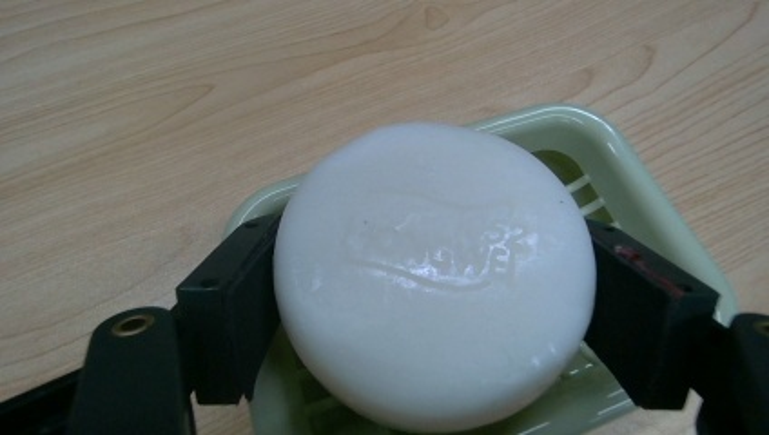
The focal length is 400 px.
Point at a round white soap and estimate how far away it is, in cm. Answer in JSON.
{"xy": [436, 263], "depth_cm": 7.0}
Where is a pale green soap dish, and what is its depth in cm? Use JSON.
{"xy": [561, 131], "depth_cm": 12.3}
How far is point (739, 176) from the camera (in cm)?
15.0
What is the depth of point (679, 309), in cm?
6.4
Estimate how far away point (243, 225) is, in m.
0.09
